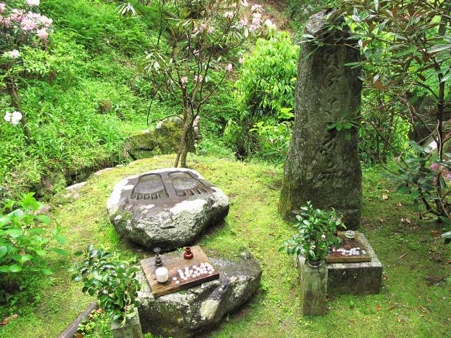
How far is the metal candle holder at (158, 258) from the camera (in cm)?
283.6
